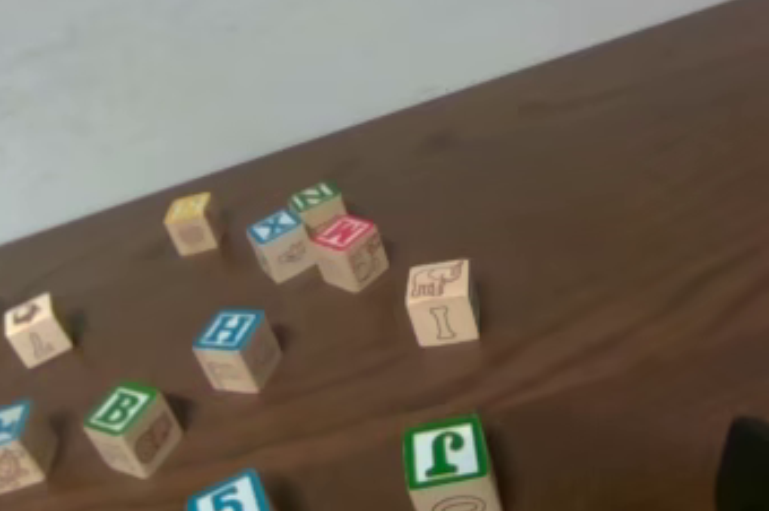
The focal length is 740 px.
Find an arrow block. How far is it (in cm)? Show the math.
Location: (37, 338)
Opposite edges: (23, 306), (48, 359)
Size in pixels = sqrt((48 - 23)^2 + (359 - 306)^2) = 59 px
True size: about 3.7 cm
Distance from the camera = focal length * true size / size in pixels = 740 * 3.7 / 59 = 46.4 cm
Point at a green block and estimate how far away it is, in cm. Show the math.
Location: (444, 446)
Opposite edges: (404, 460), (484, 443)
Size in pixels = sqrt((484 - 404)^2 + (460 - 443)^2) = 82 px
True size: about 3.0 cm
Distance from the camera = focal length * true size / size in pixels = 740 * 3.0 / 82 = 27.1 cm
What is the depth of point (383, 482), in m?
0.30
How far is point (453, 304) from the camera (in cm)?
35.0
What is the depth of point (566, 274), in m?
0.38
